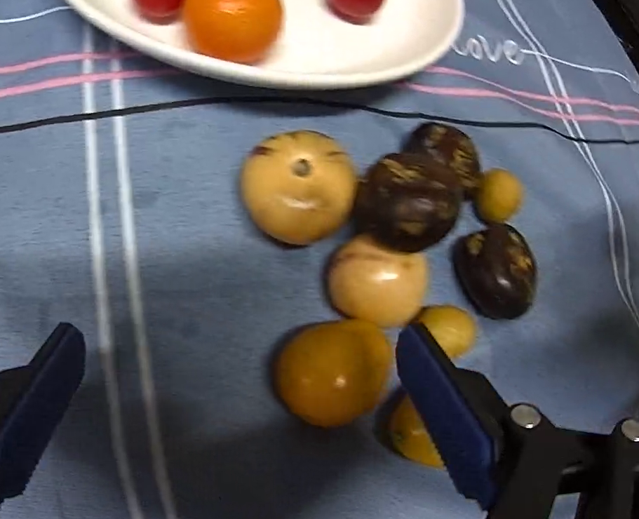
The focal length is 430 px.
Can you tell how far pixel (587, 261) is from the camera?
A. 39.2 cm
B. 24.0 cm
C. 64.1 cm
-> B
Would pixel (289, 506) be more than 6 cm from the camera in this shot?
A. Yes
B. No
-> A
I'd like to know the distance between pixel (158, 176) and pixel (587, 261).
A. 3.3 cm
B. 25.5 cm
C. 6.5 cm
D. 12.9 cm
-> B
the depth at pixel (593, 46)?
A. 54.0 cm
B. 32.4 cm
-> B
Judging from the image, how far is pixel (494, 176) from pixel (593, 46)?
A. 49.6 cm
B. 26.8 cm
-> B
What's farther from the viewpoint: pixel (494, 176) or pixel (111, 332)?
A. pixel (111, 332)
B. pixel (494, 176)
-> B
Any idea how far pixel (289, 506) is from pixel (111, 332)?
A. 9.6 cm
B. 19.1 cm
C. 13.6 cm
D. 27.0 cm
-> A
